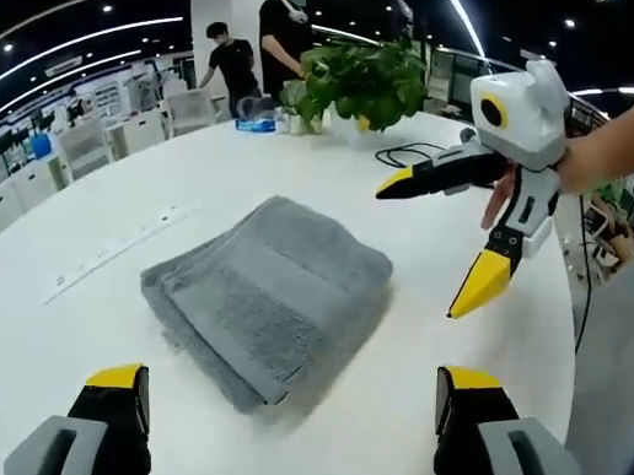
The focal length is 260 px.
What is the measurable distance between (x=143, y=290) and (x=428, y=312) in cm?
28.3

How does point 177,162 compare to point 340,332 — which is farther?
point 177,162

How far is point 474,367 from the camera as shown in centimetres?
18.1

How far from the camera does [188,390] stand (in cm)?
16.0

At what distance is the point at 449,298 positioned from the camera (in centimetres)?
25.0

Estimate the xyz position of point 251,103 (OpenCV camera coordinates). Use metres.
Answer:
(-0.217, -0.458, 0.782)

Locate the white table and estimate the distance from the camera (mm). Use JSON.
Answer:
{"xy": [103, 322], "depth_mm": 199}

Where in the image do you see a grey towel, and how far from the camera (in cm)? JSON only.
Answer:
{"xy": [269, 295], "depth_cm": 19.5}

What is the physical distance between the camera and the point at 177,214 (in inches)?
14.76

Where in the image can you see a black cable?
[410, 152]

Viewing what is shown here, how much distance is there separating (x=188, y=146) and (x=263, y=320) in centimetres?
74.0

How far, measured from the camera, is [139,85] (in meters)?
2.172

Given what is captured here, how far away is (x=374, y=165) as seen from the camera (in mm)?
559

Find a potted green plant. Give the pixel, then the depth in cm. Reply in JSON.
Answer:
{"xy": [369, 80], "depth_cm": 54.0}

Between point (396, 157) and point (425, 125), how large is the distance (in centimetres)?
63.6

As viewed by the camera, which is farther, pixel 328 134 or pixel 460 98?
pixel 460 98

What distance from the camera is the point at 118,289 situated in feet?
0.786

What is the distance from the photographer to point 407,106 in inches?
21.42

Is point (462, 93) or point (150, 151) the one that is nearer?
point (150, 151)

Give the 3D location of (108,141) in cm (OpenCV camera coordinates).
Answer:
(-187.5, -91.3, 168.5)

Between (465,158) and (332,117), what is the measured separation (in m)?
0.535
